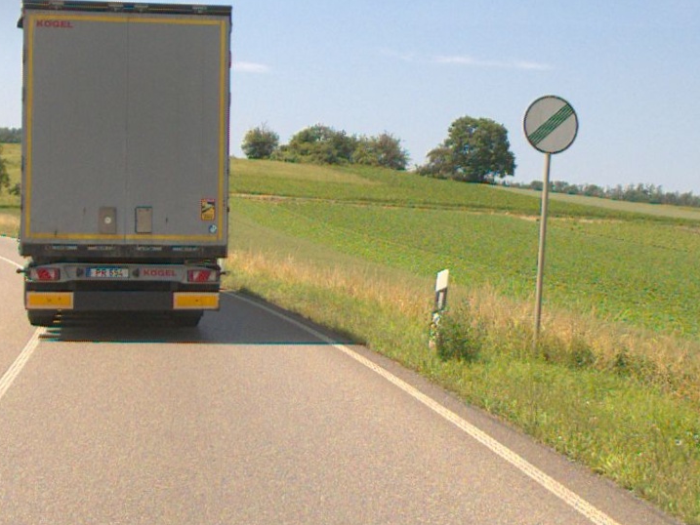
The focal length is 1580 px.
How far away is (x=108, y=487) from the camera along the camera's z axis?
8.93m

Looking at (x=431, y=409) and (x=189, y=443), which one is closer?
(x=189, y=443)

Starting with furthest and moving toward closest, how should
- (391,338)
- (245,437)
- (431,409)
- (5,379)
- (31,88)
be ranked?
(391,338)
(31,88)
(5,379)
(431,409)
(245,437)

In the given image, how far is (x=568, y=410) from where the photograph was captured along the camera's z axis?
1226 centimetres

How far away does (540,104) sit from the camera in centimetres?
1670

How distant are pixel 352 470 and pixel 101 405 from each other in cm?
372

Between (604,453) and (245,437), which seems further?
(245,437)

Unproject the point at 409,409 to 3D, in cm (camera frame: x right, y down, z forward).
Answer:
(48, 114, 1296)

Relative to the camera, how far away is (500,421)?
12.4 m

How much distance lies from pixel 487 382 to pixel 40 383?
4044mm

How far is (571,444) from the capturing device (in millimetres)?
10789

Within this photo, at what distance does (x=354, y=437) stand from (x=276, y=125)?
8.23 metres

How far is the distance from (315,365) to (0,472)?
7.43 meters

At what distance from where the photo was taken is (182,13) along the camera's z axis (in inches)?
731

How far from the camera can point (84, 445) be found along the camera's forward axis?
34.8 ft

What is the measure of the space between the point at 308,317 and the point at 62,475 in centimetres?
1550

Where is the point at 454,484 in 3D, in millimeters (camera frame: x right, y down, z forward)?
(615, 1257, 9434)

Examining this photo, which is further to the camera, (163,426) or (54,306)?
(54,306)

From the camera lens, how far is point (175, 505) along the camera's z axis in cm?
855

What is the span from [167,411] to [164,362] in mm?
4351

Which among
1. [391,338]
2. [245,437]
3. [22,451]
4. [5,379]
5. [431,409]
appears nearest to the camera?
[22,451]

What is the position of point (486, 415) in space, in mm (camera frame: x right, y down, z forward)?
(1092, 1168, 12754)

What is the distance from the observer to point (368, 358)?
17.5 metres
